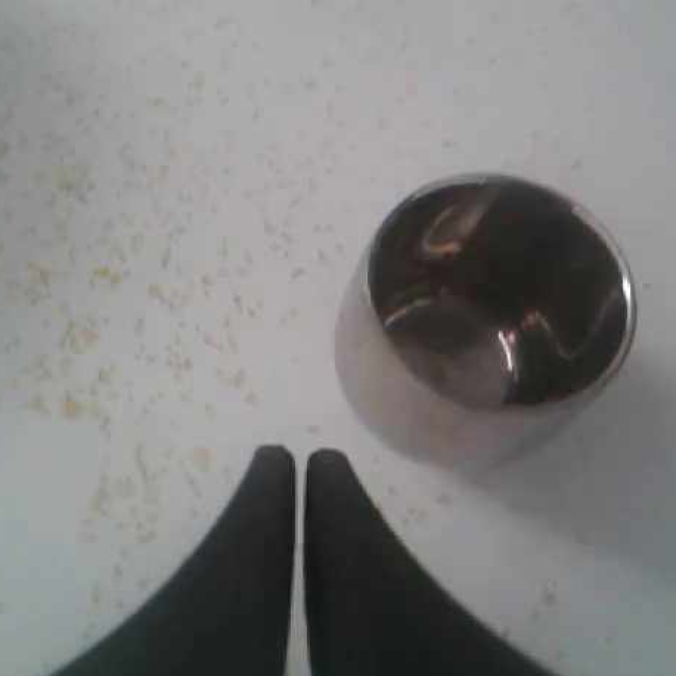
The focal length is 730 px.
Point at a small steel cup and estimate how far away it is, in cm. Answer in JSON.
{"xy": [486, 321], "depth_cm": 24.8}
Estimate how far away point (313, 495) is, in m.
0.10
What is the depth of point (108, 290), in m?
0.26
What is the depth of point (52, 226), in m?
0.27
